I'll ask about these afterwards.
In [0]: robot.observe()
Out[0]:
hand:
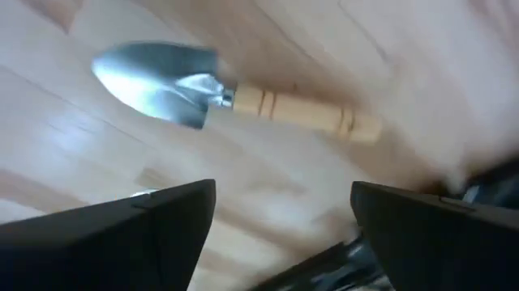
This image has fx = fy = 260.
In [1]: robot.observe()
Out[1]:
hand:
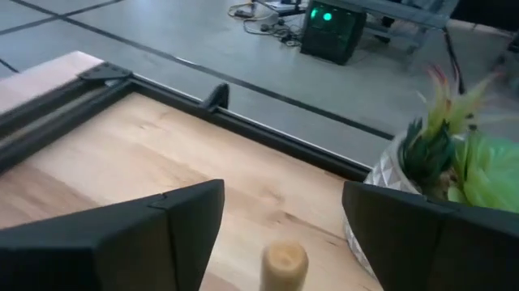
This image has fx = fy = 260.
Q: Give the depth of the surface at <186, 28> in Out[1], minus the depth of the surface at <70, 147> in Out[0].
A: 95.7 in.
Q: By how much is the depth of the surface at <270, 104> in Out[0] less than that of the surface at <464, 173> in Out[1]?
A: 1.2 in.
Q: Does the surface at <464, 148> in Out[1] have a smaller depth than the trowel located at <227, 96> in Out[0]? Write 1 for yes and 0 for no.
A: 0
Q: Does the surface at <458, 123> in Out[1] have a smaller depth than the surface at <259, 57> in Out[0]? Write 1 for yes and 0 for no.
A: 0
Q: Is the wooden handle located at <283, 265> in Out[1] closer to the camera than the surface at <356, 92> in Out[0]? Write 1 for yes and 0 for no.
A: 1
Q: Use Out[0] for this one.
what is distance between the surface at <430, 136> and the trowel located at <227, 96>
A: 6.3 in.
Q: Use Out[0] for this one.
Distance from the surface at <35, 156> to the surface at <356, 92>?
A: 9.4 in.
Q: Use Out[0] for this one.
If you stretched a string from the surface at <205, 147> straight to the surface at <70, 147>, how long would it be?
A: 3.9 in.
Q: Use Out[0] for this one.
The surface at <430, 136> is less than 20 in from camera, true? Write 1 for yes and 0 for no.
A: 1
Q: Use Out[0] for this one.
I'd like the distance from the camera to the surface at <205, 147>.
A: 7.9 in.
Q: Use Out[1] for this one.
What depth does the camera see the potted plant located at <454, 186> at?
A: 7.9 in.
